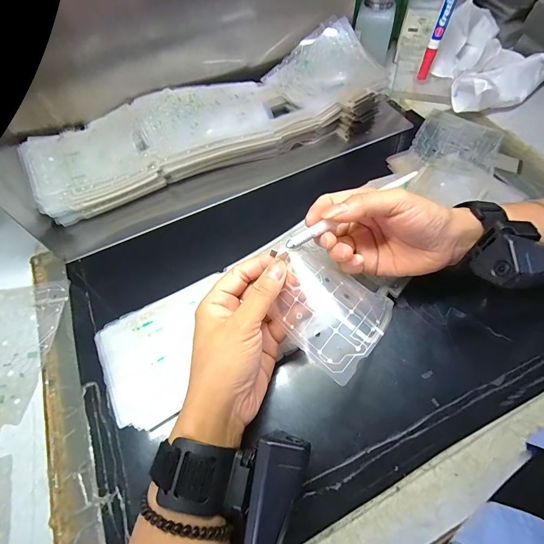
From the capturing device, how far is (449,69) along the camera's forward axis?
0.50 m

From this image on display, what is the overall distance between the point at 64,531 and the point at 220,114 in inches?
17.15

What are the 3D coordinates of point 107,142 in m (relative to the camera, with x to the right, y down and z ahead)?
(-0.198, -0.156, 0.385)

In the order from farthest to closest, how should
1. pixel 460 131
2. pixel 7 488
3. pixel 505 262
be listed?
pixel 460 131 → pixel 7 488 → pixel 505 262

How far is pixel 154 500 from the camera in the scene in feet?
0.60

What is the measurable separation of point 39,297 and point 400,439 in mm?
359

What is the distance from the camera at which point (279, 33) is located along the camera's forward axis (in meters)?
0.47

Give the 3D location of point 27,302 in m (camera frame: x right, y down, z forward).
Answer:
(-0.247, 0.030, 0.324)

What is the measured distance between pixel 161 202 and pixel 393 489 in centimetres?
37.8

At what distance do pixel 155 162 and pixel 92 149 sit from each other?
0.274ft

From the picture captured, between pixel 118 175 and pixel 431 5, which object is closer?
pixel 118 175

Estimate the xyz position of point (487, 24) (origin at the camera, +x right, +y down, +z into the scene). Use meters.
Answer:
(0.333, -0.382, 0.494)

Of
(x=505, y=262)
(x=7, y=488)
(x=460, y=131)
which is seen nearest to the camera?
(x=505, y=262)

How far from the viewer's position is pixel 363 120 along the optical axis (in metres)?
0.40

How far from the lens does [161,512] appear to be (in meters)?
0.18

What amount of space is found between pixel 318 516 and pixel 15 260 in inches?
15.03

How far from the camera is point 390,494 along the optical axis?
23.1 cm

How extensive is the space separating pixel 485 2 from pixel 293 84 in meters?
0.38

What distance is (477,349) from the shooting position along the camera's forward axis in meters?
0.28

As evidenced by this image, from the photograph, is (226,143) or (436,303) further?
(226,143)

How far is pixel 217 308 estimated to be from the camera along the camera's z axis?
0.24 meters

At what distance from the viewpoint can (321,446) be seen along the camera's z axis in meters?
0.24

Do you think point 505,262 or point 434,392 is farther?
point 434,392
